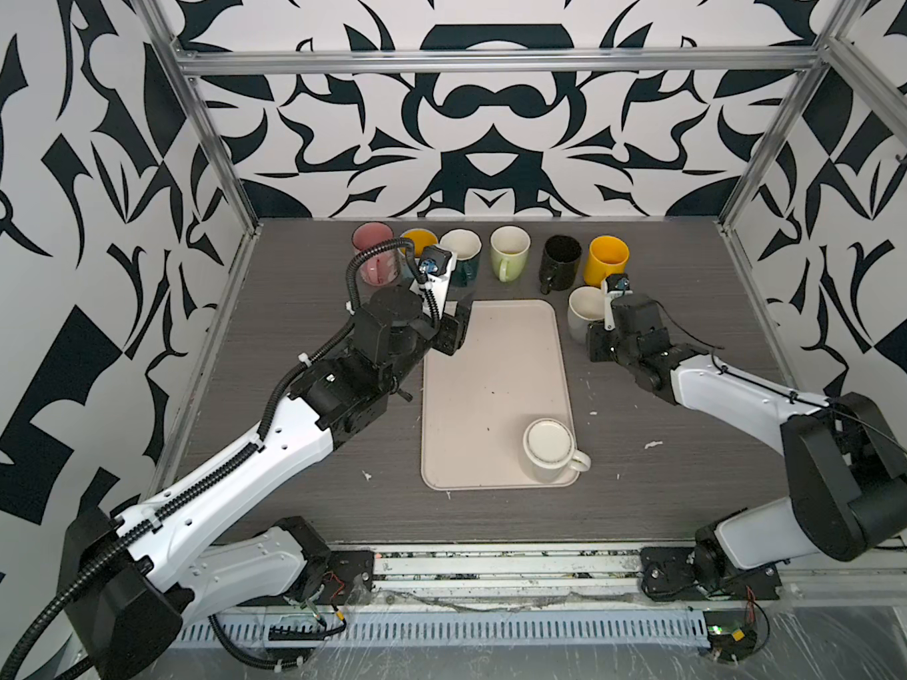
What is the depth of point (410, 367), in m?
0.60
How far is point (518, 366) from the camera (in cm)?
97.6
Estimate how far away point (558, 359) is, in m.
0.99
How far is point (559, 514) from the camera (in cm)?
82.1
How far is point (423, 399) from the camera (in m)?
0.93
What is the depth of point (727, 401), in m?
0.57
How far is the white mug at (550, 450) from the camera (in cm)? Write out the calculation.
Edge pixels: (526, 466), (574, 434)
Real size ≈ 9.3 cm
Apparent size = √((574 - 526)² + (466 - 434)²) = 58 px
Focal length ≈ 510 px
Distance from the camera = focal length × real size / apparent size = 510 × 9.3 / 58 = 81.8 cm
